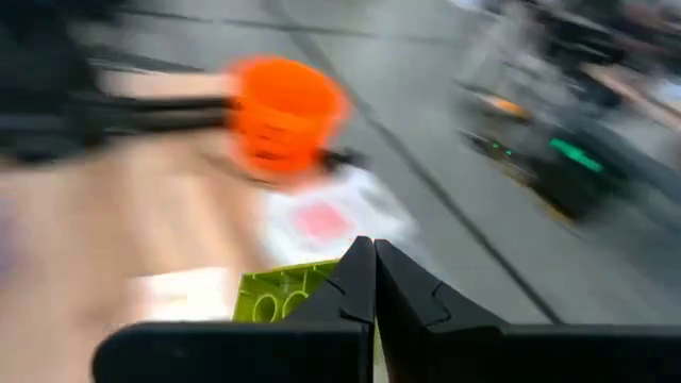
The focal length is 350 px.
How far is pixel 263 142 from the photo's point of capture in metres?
0.549

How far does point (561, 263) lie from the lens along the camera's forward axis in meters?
2.157

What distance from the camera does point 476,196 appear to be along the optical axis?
2359 millimetres

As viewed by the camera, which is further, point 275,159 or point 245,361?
point 275,159

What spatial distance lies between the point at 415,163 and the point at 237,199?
1.977 m

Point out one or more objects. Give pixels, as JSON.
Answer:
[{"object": "lime-green brick", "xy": [279, 295]}]

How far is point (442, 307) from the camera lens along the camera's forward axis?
6.3 centimetres

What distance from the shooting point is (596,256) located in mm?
2323

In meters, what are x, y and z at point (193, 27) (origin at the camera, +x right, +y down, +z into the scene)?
(-1.124, -1.266, 2.620)

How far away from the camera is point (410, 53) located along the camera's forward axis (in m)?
3.754

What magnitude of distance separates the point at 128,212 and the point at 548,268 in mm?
2286

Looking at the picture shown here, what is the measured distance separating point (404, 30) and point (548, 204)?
106.46 inches

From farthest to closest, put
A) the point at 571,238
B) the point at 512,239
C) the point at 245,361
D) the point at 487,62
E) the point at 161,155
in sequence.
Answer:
the point at 487,62 → the point at 571,238 → the point at 512,239 → the point at 161,155 → the point at 245,361

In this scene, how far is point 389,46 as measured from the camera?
3.716 metres

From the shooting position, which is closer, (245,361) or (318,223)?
(245,361)

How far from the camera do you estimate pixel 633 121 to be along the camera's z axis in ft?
7.849

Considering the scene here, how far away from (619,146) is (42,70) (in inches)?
115.03

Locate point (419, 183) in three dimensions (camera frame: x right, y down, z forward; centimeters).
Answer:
(51.3, -6.2, 224.1)
